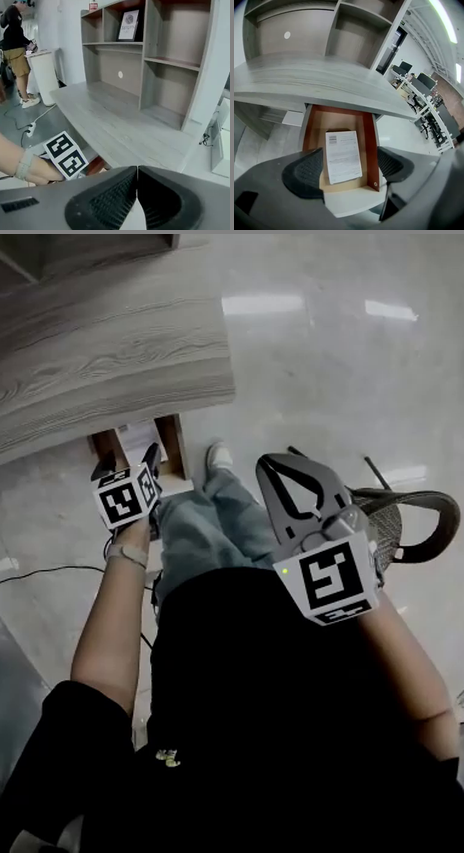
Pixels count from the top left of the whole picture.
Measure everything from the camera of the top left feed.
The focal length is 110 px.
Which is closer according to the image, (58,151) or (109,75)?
(58,151)

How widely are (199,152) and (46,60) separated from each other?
230.5 cm

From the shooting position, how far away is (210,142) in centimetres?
116.5

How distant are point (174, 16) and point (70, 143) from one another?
0.628 meters

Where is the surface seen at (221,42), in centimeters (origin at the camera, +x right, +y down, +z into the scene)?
(38.5, -27.8, 25.8)

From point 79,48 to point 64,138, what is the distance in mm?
1232

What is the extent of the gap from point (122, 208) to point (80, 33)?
4.565 ft

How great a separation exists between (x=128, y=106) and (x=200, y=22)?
0.543m

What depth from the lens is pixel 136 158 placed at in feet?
1.175

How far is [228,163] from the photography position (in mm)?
684

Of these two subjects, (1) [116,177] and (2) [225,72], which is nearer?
(1) [116,177]

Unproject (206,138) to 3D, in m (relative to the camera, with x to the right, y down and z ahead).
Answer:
(1.250, 0.340, 1.228)

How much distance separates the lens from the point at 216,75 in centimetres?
33.0

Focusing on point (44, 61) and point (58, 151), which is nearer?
point (58, 151)

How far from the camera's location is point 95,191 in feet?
0.218

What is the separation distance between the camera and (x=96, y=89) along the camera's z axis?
0.863 metres

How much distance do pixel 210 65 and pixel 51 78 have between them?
5.877 feet

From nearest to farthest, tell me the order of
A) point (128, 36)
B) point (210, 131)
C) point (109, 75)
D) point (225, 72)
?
point (225, 72)
point (128, 36)
point (109, 75)
point (210, 131)

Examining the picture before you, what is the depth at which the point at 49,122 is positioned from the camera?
1.305 meters

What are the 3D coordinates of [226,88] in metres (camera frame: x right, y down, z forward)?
(2.842, -0.693, 2.000)

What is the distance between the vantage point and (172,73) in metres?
0.491

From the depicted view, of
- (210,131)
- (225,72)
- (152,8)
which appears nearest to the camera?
(225,72)

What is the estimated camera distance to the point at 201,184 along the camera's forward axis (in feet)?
0.187
